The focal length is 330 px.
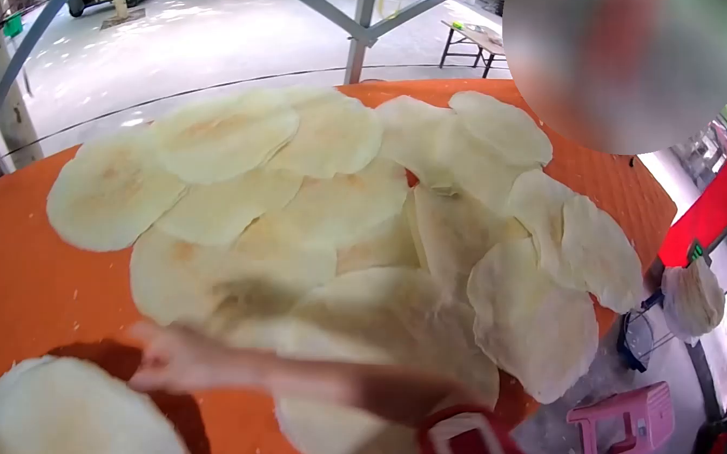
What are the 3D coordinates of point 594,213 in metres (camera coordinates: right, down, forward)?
(0.757, -0.040, 0.890)

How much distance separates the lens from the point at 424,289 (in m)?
0.600

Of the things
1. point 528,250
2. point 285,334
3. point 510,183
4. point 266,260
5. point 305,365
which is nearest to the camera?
point 305,365

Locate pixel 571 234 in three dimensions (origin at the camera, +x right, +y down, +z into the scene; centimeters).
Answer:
(58.2, 2.3, 79.4)

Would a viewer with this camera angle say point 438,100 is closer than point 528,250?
No

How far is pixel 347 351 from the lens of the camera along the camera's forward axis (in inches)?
19.56

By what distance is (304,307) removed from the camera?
0.528m

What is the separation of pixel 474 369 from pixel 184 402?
479mm

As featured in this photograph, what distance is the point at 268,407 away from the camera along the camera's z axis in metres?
0.415

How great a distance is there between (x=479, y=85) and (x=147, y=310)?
1335mm

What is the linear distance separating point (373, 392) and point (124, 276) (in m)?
0.468

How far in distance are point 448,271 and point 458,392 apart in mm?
373

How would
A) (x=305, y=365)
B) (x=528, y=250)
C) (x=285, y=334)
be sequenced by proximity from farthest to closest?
(x=528, y=250), (x=285, y=334), (x=305, y=365)

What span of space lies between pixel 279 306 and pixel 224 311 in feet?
0.299

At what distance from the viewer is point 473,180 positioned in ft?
2.658

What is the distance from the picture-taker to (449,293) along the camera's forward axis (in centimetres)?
61.1

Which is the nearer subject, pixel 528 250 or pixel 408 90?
pixel 528 250

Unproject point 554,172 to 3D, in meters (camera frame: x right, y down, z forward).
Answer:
(0.643, -0.177, 0.969)

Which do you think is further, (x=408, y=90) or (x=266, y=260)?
(x=408, y=90)

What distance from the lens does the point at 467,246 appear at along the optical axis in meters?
0.688

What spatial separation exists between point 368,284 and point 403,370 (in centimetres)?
29.9

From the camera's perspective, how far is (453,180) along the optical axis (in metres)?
0.796

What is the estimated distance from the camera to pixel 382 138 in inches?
32.67
